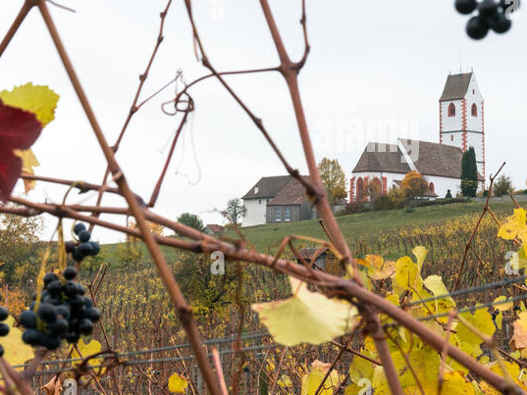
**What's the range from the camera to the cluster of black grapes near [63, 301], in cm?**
69.3

